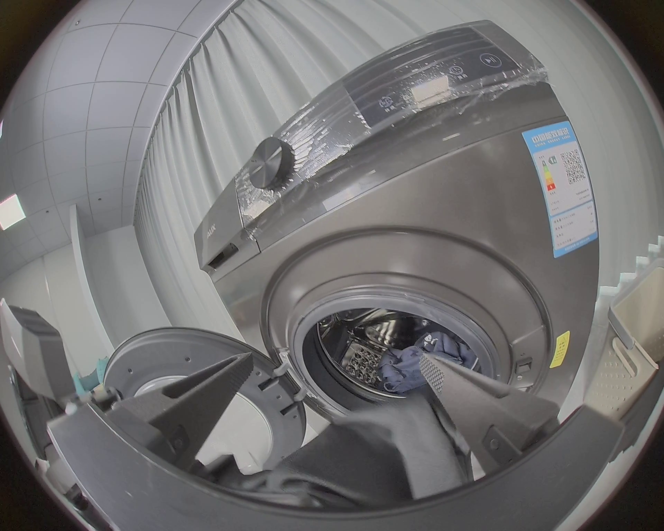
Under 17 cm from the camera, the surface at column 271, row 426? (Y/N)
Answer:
N
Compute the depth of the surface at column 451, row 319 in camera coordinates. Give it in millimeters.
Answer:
160 mm
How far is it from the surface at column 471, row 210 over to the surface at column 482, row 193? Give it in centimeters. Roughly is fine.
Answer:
2 cm
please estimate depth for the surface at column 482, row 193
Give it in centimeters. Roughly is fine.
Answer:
11 cm
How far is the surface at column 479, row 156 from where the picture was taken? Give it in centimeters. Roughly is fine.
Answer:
10 cm
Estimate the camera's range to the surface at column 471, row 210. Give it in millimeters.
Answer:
121 mm
